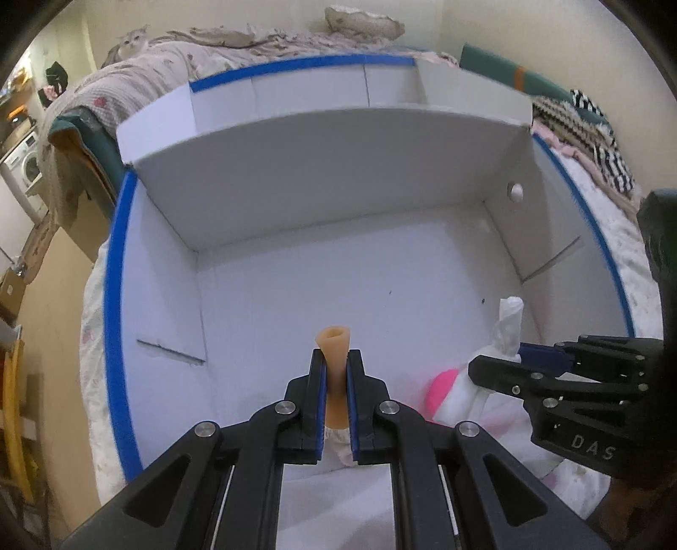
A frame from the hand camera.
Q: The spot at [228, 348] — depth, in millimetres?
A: That's 201 mm.
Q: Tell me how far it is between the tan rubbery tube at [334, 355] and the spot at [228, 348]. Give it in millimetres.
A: My estimate is 128 mm.
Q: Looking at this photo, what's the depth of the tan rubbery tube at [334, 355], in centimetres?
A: Estimated at 11.2 cm.
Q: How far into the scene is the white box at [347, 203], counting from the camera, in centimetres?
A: The depth is 22.5 cm.
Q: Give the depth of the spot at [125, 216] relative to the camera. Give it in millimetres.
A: It's 111 mm away.
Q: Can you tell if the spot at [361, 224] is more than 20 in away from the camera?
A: no
